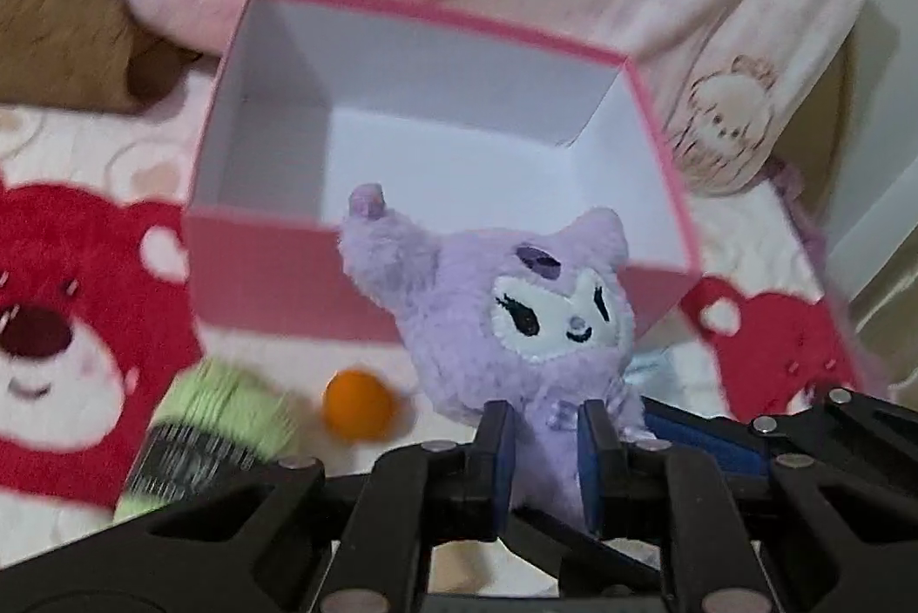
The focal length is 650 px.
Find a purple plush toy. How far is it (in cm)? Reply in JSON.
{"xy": [523, 320], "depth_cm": 17.1}
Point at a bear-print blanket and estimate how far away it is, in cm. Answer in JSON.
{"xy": [14, 312], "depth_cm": 28.5}
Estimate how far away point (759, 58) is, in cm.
53.9
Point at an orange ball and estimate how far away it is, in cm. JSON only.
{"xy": [358, 403], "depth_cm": 32.4}
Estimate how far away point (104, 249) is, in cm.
33.6
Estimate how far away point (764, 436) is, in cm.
17.5
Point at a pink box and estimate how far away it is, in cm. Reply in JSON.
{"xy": [483, 123], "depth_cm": 51.9}
